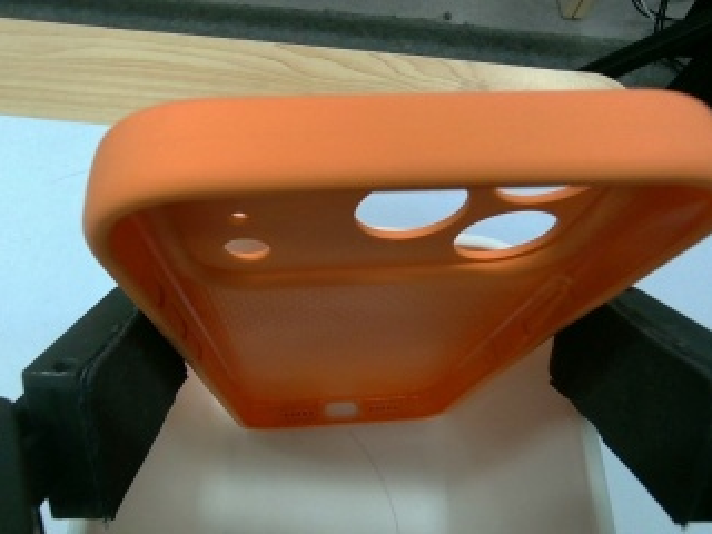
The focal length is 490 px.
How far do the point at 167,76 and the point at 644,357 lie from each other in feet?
0.940

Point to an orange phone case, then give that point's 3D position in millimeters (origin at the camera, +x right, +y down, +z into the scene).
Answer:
(388,143), at (3, -11, 45)

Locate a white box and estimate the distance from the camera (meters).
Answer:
[354, 477], 0.174 meters

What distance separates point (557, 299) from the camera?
80mm

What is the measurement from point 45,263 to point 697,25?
1152 millimetres

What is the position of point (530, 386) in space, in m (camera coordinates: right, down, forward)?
(0.068, 0.046, 0.193)

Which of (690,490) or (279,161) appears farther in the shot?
(690,490)

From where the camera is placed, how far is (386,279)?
7.3 cm

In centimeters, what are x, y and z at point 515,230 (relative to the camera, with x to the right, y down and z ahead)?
(7.4, -1.7, 23.1)

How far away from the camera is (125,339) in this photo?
72 mm

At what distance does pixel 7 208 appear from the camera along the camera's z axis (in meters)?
0.210

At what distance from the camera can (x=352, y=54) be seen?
0.303 metres

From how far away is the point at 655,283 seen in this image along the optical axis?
22.4cm

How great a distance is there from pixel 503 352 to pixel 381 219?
5.32 inches

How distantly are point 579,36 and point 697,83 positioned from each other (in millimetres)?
356

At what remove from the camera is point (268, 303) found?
0.077m

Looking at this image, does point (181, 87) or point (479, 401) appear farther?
point (181, 87)

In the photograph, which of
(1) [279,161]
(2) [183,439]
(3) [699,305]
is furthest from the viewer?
(3) [699,305]

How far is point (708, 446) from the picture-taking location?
0.221 feet
